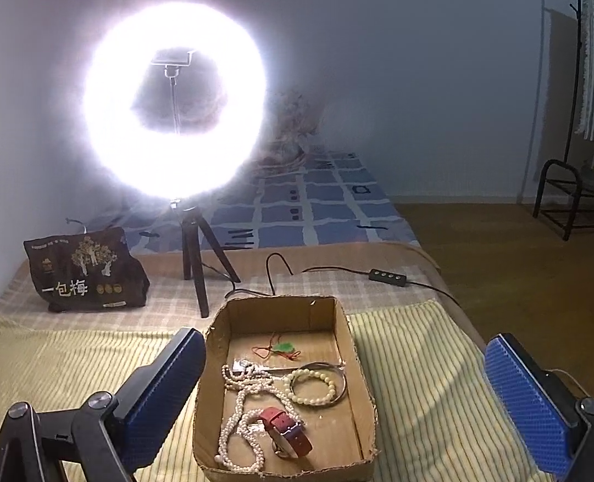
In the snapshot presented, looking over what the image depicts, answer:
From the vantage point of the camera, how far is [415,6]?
1366 millimetres

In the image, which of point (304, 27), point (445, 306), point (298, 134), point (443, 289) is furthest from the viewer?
point (304, 27)

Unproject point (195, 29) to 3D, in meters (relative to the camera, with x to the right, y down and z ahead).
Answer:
(-0.149, -0.285, 0.384)

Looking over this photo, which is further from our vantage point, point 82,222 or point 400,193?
point 400,193

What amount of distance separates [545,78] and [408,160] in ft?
3.551

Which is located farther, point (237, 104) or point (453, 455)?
point (237, 104)

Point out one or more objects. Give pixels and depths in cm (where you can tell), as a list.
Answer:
- dark printed bag [85, 270]: 52.2 cm
- cream bead bracelet [312, 385]
- shallow cardboard tray [365, 404]: 31.6 cm
- clothes rack [577, 61]: 108.7 cm
- small tripod [175, 97]: 44.2 cm
- long pearl necklace [239, 431]

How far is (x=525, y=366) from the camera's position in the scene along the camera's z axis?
0.246 ft

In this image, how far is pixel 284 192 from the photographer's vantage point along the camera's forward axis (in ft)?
3.705

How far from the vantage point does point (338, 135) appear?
1.707m

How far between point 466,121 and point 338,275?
1.534 metres

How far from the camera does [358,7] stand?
138.7cm

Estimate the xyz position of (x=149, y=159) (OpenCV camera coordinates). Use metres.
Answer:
(-0.230, -0.122, 0.478)

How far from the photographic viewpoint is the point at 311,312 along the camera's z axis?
1.571 ft

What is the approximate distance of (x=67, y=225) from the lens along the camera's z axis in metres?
0.872

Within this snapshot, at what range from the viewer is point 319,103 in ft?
5.343

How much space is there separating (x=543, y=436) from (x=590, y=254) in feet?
5.926

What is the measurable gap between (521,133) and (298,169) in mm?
1430
